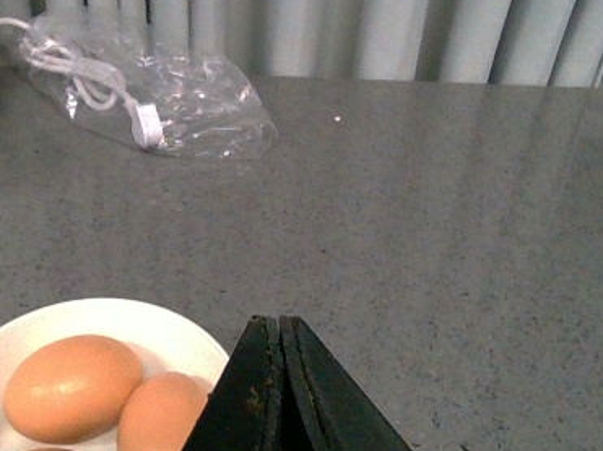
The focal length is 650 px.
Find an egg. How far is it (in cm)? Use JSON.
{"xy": [65, 395], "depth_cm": 25.8}
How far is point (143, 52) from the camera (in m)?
0.551
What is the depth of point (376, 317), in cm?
35.3
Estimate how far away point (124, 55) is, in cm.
54.1
